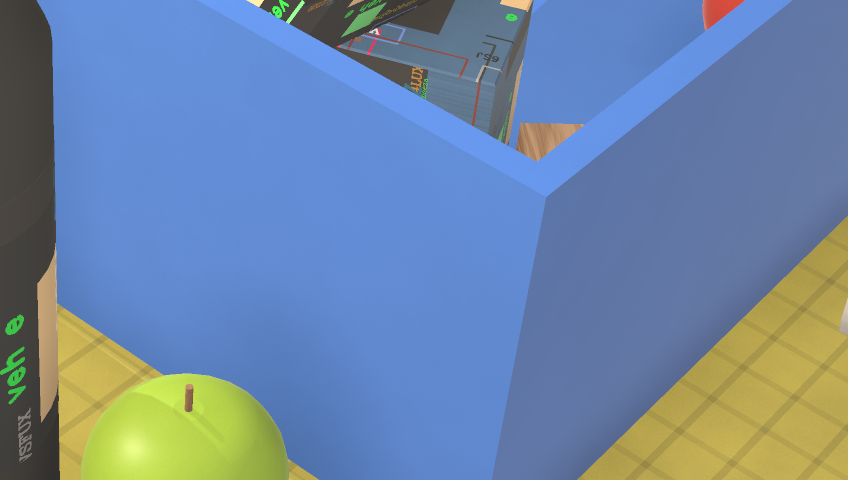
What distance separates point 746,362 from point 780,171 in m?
0.081

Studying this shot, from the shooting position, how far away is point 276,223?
2.110 ft

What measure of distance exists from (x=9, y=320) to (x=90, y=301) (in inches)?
5.63

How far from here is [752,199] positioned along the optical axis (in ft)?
2.364

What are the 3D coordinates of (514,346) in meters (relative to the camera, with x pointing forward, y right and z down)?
(0.599, 0.027, 0.032)

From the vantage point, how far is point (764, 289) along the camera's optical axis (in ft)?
2.599

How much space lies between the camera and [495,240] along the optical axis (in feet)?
1.909

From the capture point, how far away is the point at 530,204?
1.856ft

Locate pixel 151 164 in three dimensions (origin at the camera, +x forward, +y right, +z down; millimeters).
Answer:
(670, -92, -25)

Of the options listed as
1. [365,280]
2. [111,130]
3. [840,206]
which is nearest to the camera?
[365,280]

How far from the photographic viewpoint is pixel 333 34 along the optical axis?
729 mm

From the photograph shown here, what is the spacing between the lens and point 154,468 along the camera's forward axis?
61.9 cm

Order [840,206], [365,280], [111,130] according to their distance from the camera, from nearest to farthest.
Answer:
[365,280], [111,130], [840,206]

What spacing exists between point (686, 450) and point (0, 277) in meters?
0.273

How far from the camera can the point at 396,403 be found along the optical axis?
0.649 meters

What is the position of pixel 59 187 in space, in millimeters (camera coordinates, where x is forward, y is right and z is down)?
(712, -130, -19)

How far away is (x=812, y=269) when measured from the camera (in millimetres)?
814

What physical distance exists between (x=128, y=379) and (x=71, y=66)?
0.122m

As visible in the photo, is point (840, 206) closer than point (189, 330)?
No

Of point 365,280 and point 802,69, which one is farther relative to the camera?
point 802,69

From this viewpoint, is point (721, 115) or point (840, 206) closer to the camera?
point (721, 115)

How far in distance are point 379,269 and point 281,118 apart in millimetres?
56

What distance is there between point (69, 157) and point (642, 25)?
12.99 inches
